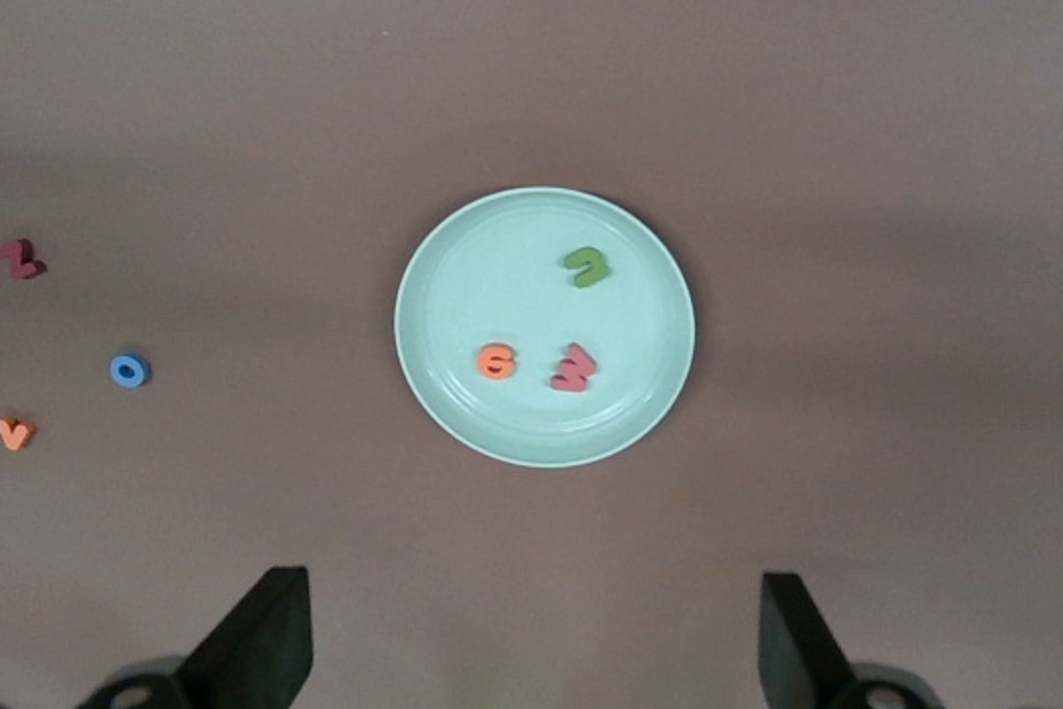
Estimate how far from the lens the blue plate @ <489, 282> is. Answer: around 51.7 centimeters
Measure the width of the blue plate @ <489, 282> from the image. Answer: around 19.7 centimeters
